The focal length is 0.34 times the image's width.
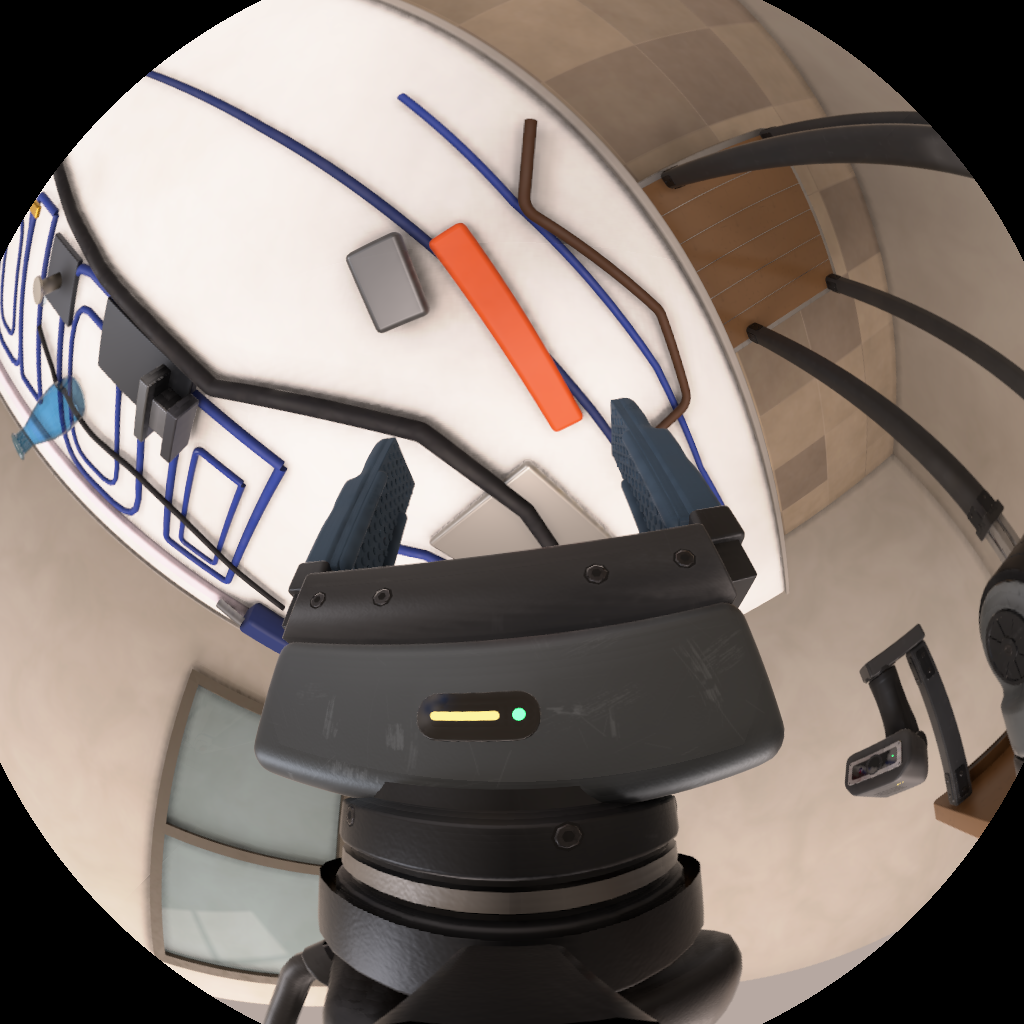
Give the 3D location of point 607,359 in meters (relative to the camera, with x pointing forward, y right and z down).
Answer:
(0.295, 0.090, -0.144)

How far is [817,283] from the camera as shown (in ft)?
1.98

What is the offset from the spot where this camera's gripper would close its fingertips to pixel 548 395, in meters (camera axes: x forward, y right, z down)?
(0.158, 0.037, -0.078)

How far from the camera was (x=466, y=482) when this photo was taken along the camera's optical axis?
0.39 meters

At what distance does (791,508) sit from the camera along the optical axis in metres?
1.45

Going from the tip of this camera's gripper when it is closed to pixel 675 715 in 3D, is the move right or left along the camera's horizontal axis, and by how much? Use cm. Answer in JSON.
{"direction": "right", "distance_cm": 2.6}

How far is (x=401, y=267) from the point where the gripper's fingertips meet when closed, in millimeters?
190

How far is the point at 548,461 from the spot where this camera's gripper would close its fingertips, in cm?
22.8

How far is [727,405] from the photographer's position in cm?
32.2

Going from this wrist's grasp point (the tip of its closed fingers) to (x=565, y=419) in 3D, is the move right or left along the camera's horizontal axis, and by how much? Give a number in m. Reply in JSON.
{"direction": "right", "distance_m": 0.055}

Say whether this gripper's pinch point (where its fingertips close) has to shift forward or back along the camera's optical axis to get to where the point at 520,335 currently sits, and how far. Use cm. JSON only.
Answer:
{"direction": "forward", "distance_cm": 11.9}

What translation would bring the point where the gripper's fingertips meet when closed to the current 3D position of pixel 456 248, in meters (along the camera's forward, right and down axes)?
(0.065, -0.041, -0.179)

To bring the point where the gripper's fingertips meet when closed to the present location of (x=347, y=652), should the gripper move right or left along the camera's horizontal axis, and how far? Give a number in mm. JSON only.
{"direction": "left", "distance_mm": 28}

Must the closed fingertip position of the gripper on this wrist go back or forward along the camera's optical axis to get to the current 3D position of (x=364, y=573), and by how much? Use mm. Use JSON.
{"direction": "back", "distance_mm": 78}

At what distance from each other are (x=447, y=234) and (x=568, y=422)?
8.20 inches

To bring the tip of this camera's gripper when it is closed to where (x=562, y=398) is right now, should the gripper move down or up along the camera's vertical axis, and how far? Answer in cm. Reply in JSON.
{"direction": "up", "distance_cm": 7.6}

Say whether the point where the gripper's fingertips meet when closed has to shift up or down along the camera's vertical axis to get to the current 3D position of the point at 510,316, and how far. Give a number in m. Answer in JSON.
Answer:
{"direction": "up", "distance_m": 0.134}

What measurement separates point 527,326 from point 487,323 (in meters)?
0.03

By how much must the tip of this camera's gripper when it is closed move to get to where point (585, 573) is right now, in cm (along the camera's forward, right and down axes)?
(-8.8, 1.7, 4.2)

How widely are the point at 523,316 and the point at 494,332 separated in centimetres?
2.9
